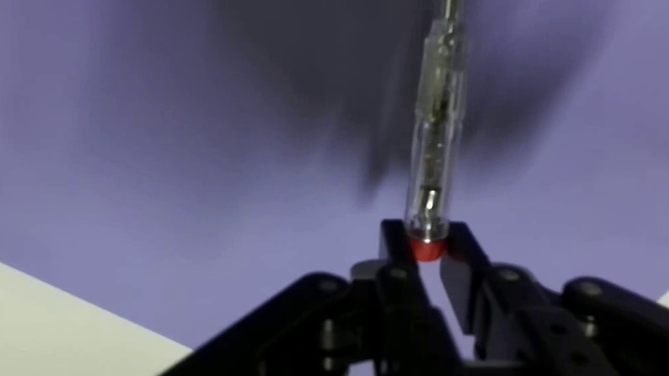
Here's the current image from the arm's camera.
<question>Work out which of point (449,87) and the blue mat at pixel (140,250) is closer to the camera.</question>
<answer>point (449,87)</answer>
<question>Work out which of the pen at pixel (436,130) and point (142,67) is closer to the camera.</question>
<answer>pen at pixel (436,130)</answer>
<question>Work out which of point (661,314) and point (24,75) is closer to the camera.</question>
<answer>point (661,314)</answer>
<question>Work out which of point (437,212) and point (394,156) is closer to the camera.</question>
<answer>point (437,212)</answer>
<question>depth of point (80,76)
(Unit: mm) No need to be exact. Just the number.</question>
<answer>190</answer>
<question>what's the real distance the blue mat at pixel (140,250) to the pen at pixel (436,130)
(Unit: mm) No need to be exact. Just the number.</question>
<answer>144</answer>
